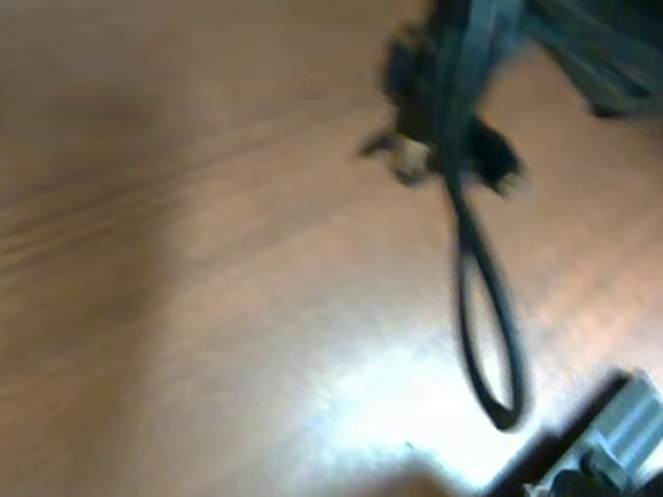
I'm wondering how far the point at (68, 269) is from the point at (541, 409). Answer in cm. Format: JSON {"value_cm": 39.9}
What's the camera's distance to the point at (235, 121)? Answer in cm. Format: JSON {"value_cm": 46.8}
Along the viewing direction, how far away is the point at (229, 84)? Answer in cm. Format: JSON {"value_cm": 47.7}
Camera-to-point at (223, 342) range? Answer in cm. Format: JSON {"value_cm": 40.7}
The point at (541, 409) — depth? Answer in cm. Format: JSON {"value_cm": 53.5}
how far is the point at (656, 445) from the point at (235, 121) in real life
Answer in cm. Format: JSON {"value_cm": 45.8}
